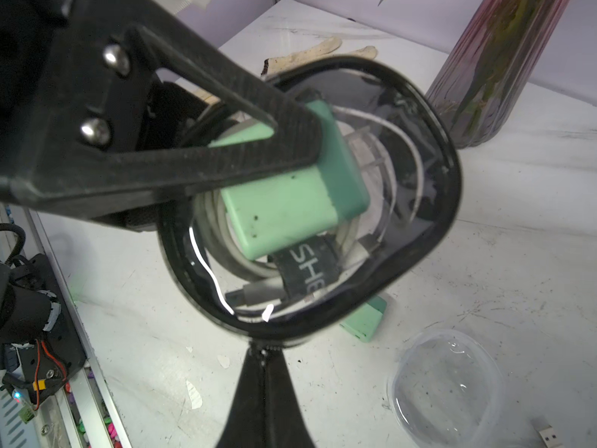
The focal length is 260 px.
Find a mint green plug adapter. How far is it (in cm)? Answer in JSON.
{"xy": [282, 208], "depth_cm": 8.2}
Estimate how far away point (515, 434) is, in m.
0.231
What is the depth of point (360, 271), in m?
0.084
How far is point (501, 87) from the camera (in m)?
0.296
